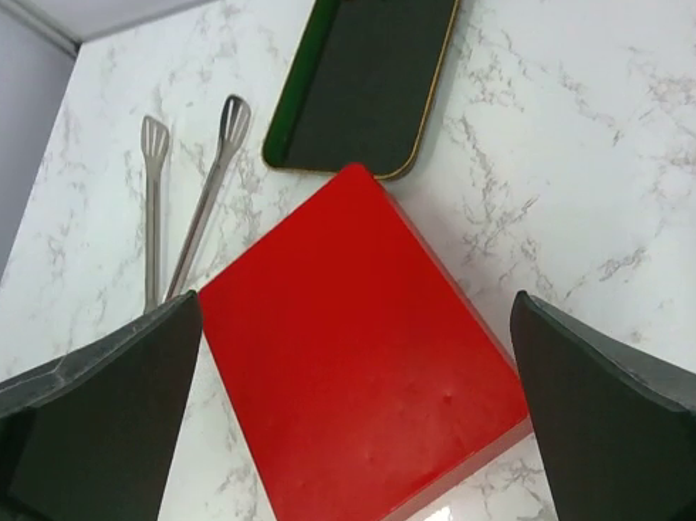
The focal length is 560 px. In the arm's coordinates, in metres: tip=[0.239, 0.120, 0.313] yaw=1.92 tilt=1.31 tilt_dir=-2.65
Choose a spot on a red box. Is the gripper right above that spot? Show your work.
Red box: pixel (372, 389)
Where the gripper would land: (549, 412)
Offset right in the picture ≈ -0.106 m
Offset up in the picture ≈ 0.015 m
Picture right, in the arm's axes = (cos(yaw), sin(yaw)) = (cos(1.92), sin(1.92)) = (-0.342, 0.940)
Picture up, in the arm's axes = (-sin(yaw), cos(yaw)) = (-0.940, -0.342)
Move = offset right × picture right + offset up × picture up = -0.106 × (-0.342, 0.940) + 0.015 × (-0.940, -0.342) = (0.022, -0.105) m
New position = tip + move = (0.239, 0.120) + (0.022, -0.105) = (0.261, 0.015) m
Distance to move = √(0.022² + (-0.105)²) = 0.107 m
Lined up (within 0.02 m)? 0.107 ≥ 0.02, so no
